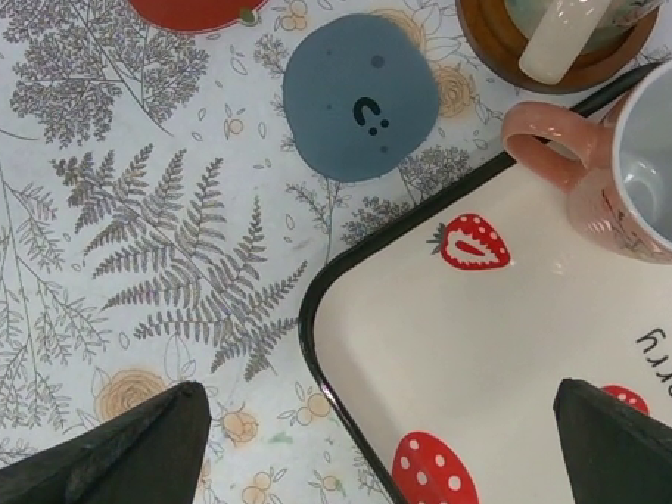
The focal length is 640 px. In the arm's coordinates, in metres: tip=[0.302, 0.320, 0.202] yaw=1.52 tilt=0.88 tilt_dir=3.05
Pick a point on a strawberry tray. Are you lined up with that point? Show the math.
Strawberry tray: at (476, 308)
Where the gripper would land if it went straight down: (372, 354)
Gap right in the picture ≈ 0.057 m
Gap up in the picture ≈ 0.025 m
Picture right, in the arm's axes = (cos(yaw), sin(yaw)) = (cos(1.52), sin(1.52)) = (0.051, 0.999)
Picture up, in the arm's axes = (-sin(yaw), cos(yaw)) = (-0.999, 0.051)
Move = gap right × picture right + gap up × picture up = 0.057 × (0.051, 0.999) + 0.025 × (-0.999, 0.051) = (-0.022, 0.058) m
New position = tip + move = (0.302, 0.320) + (-0.022, 0.058) = (0.280, 0.378) m
Distance to move = √((-0.022)² + 0.058²) = 0.062 m
Lined up (within 0.02 m)? 0.062 ≥ 0.02, so no
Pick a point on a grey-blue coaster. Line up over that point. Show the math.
Grey-blue coaster: at (358, 84)
Where the gripper would land if it went straight down: (372, 354)
Gap right in the picture ≈ -0.006 m
Gap up in the picture ≈ 0.146 m
Picture right, in the arm's axes = (cos(yaw), sin(yaw)) = (cos(1.52), sin(1.52)) = (0.051, 0.999)
Picture up, in the arm's axes = (-sin(yaw), cos(yaw)) = (-0.999, 0.051)
Move = gap right × picture right + gap up × picture up = -0.006 × (0.051, 0.999) + 0.146 × (-0.999, 0.051) = (-0.146, 0.001) m
New position = tip + move = (0.302, 0.320) + (-0.146, 0.001) = (0.156, 0.321) m
Distance to move = √((-0.146)² + 0.001²) = 0.146 m
Lined up already (within 0.02 m)? 0.146 ≥ 0.02, so no
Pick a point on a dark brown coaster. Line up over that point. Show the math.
Dark brown coaster: at (494, 36)
Where the gripper would land if it went straight down: (372, 354)
Gap right in the picture ≈ 0.067 m
Gap up in the picture ≈ 0.169 m
Picture right, in the arm's axes = (cos(yaw), sin(yaw)) = (cos(1.52), sin(1.52)) = (0.051, 0.999)
Picture up, in the arm's axes = (-sin(yaw), cos(yaw)) = (-0.999, 0.051)
Move = gap right × picture right + gap up × picture up = 0.067 × (0.051, 0.999) + 0.169 × (-0.999, 0.051) = (-0.165, 0.076) m
New position = tip + move = (0.302, 0.320) + (-0.165, 0.076) = (0.137, 0.396) m
Distance to move = √((-0.165)² + 0.076²) = 0.182 m
Lined up already (within 0.02 m)? 0.182 ≥ 0.02, so no
